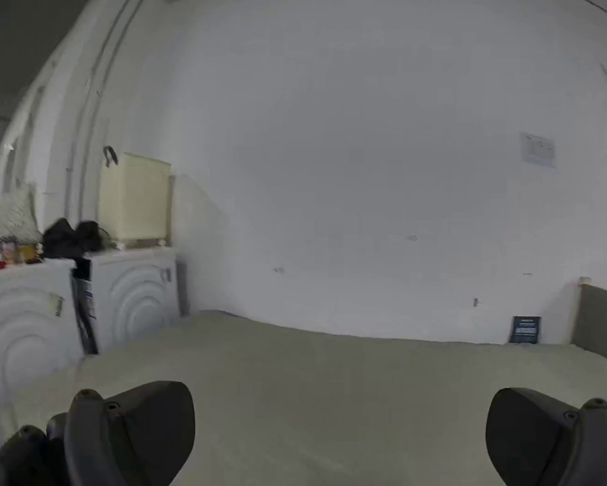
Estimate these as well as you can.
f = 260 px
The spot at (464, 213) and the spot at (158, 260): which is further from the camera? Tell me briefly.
Farther: the spot at (158, 260)
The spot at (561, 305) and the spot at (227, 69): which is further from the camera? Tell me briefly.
Farther: the spot at (227, 69)
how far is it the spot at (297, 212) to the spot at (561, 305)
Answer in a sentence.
That's roughly 4.8ft.
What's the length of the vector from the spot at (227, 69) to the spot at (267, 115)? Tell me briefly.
Approximately 1.7ft.
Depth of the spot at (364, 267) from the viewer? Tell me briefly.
About 3.9ft from the camera.
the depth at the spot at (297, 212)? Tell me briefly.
Roughly 4.2ft.
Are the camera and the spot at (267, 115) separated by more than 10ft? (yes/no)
no
